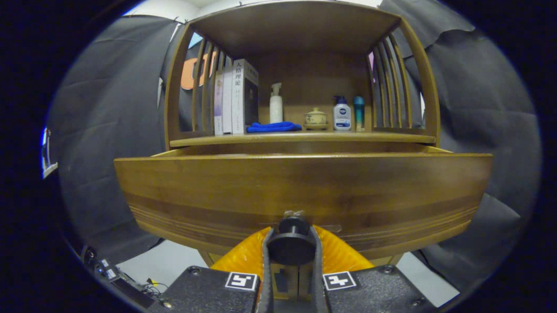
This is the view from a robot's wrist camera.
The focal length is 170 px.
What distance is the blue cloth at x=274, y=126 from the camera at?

0.468 m

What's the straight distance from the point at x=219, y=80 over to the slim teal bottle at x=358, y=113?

0.480 m

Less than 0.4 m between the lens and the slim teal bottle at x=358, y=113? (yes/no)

No

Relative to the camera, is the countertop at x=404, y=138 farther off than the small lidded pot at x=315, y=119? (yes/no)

No

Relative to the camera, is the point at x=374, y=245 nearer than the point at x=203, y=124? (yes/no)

Yes

